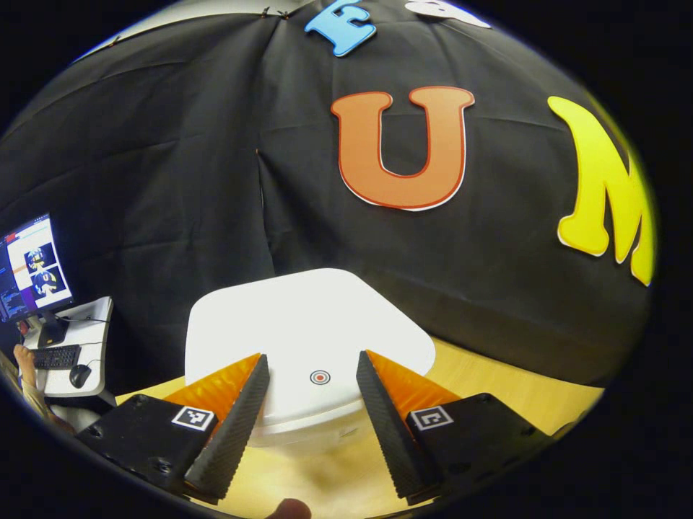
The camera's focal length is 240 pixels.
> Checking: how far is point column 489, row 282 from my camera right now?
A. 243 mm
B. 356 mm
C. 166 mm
B.
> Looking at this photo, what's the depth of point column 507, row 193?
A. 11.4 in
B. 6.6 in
A.
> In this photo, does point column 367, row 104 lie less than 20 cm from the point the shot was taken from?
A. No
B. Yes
A.
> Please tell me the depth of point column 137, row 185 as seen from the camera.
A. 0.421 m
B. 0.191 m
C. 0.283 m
A.
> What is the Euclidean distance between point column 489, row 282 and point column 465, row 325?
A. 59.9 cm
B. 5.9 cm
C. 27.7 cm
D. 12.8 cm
D.
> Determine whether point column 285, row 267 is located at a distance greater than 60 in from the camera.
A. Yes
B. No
B.
